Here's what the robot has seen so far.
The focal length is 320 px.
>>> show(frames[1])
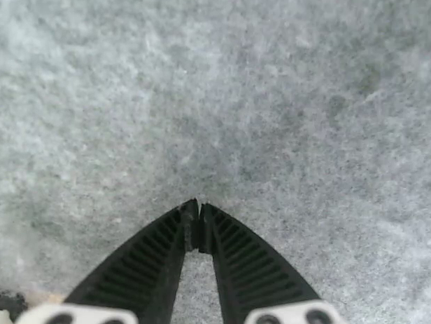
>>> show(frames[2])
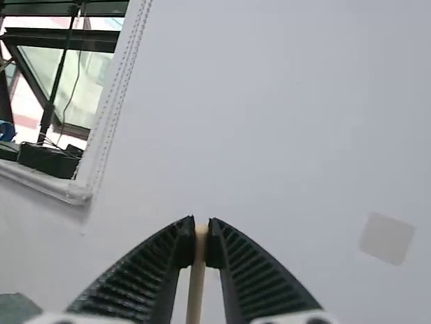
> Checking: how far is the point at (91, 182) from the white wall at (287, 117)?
41 cm
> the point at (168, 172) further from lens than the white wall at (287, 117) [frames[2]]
Yes
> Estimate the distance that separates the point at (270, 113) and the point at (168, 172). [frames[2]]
22 cm
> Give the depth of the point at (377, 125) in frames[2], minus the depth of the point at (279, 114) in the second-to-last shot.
34 cm
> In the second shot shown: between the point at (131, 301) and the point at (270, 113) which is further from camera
The point at (270, 113)
